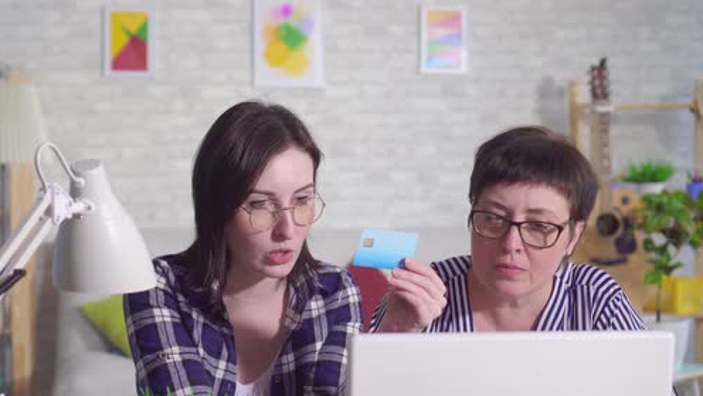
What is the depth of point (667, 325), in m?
4.07
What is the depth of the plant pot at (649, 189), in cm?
434.0
